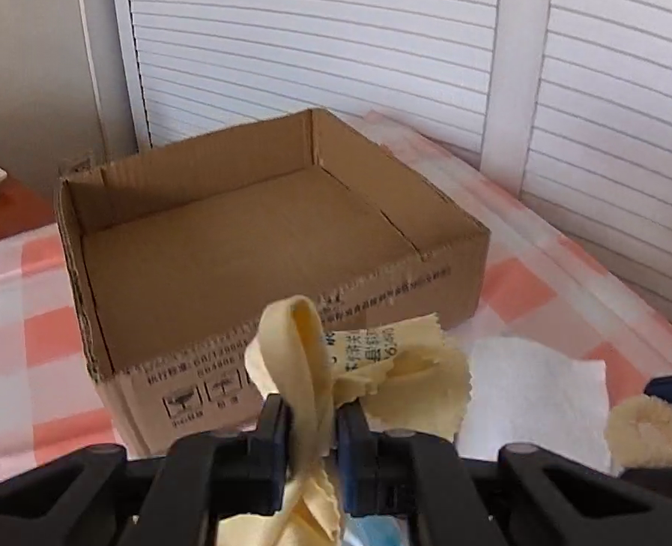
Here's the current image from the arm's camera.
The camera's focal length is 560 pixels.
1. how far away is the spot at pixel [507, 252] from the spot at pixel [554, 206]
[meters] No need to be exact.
0.14
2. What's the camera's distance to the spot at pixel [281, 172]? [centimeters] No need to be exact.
54
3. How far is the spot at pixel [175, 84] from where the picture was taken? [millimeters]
930
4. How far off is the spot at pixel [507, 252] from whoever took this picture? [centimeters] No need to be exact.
45
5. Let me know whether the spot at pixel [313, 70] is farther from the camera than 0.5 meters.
yes
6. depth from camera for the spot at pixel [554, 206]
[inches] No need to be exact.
22
